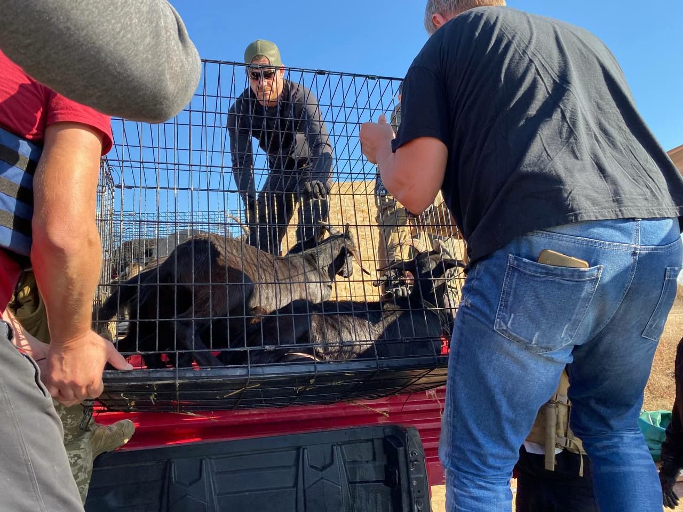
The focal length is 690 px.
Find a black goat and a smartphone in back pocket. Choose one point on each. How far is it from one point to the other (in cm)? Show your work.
Black goat: at (225, 292), depth: about 238.4 cm
Smartphone in back pocket: at (561, 260), depth: about 117.0 cm
Offset in the image plane: about 78.5 cm
Depth offset = 238.4 - 117.0 = 121.4 cm
Straight-line distance = sqrt(offset in the image plane^2 + depth offset^2) = sqrt(78.5^2 + 121.4^2) = 144.6 cm
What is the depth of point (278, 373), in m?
1.478
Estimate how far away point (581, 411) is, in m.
1.353
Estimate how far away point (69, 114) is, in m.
1.120
